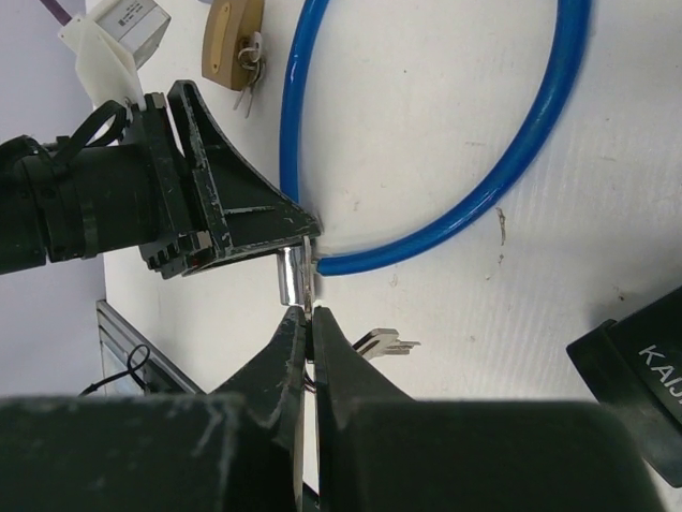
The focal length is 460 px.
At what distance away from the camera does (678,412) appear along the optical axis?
154 millimetres

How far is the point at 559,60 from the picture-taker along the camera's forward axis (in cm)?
18.5

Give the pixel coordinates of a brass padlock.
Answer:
(231, 42)

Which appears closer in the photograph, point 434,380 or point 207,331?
point 434,380

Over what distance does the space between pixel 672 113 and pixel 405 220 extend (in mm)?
126

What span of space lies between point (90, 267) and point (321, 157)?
2.008 ft

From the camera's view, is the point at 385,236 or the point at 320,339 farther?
the point at 385,236

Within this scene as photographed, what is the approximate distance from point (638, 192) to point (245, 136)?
0.271 metres

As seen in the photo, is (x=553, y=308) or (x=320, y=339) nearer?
(x=320, y=339)

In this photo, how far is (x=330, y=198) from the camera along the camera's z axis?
29.9cm

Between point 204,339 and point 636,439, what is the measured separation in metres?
0.388

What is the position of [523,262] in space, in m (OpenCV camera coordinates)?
(0.082, 0.003, 0.213)

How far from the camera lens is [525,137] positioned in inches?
7.79

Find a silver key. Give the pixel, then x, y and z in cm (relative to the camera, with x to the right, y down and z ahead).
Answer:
(388, 342), at (2.8, 5.1, 27.7)

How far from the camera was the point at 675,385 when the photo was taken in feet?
0.504

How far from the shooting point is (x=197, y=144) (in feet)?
0.749

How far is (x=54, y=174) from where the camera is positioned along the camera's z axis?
0.203m

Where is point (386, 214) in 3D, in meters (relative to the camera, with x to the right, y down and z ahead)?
(0.025, -0.025, 0.267)

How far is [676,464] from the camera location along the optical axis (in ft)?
0.511
